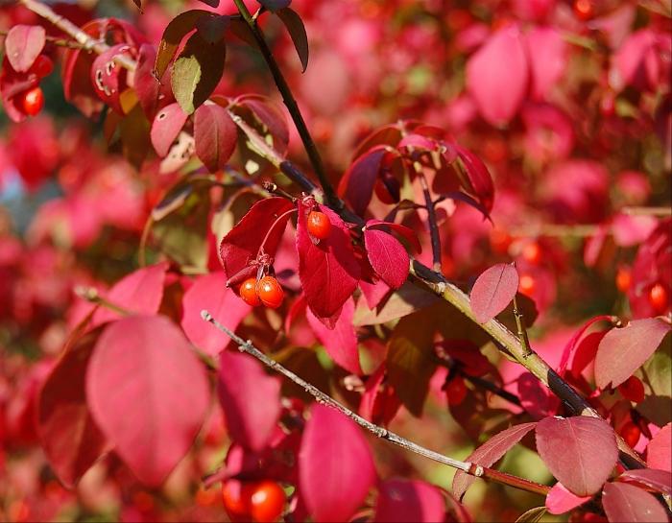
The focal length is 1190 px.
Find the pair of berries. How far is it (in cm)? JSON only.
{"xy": [253, 500], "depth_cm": 28.8}
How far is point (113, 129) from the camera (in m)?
0.39
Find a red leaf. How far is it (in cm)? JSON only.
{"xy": [148, 392], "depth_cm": 22.1}
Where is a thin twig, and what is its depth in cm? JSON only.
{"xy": [371, 425], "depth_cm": 27.6}
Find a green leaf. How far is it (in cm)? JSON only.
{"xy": [197, 71], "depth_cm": 31.6}
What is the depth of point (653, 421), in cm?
33.4
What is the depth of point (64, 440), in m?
0.26
